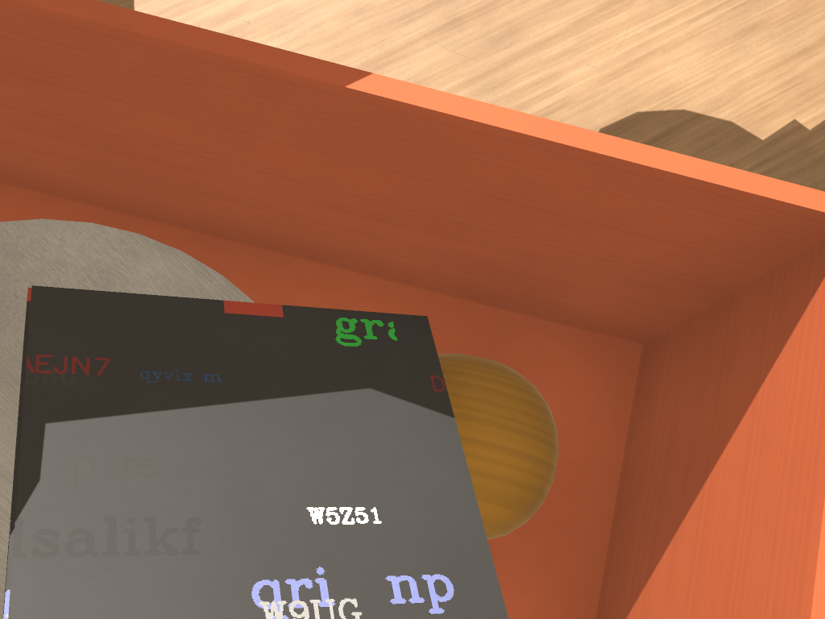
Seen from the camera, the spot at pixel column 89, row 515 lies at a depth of twenty-four centimetres.
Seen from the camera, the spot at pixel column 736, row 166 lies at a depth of forty-four centimetres.
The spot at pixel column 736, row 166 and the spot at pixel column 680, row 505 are eighteen centimetres apart.
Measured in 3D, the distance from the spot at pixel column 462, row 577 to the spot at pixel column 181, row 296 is fifteen centimetres.
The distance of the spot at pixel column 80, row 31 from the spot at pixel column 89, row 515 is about twelve centimetres.
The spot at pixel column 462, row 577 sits twenty-seven centimetres from the camera.
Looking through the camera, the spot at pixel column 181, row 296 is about thirty-four centimetres away.
